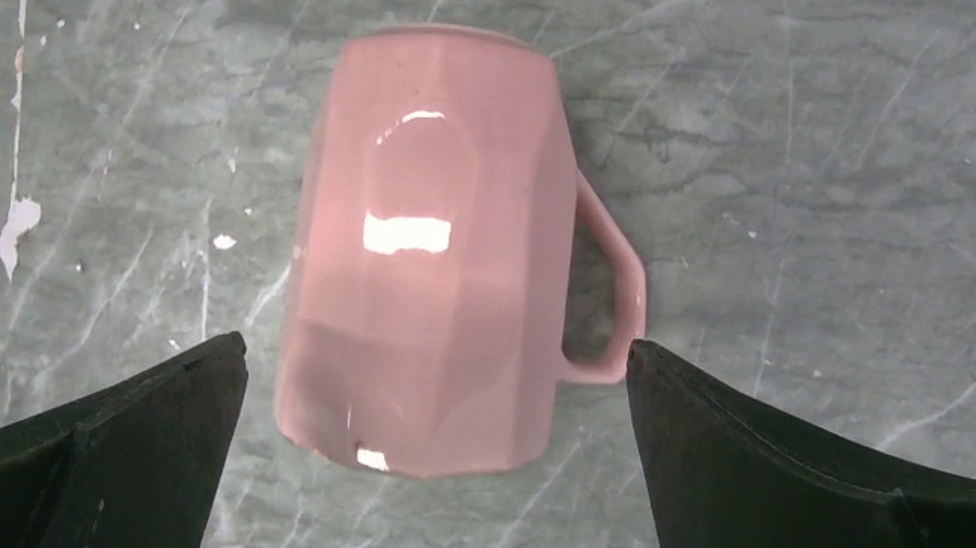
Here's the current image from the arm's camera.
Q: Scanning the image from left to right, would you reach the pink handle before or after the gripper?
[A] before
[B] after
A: B
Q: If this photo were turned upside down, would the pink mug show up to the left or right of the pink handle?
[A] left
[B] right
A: B
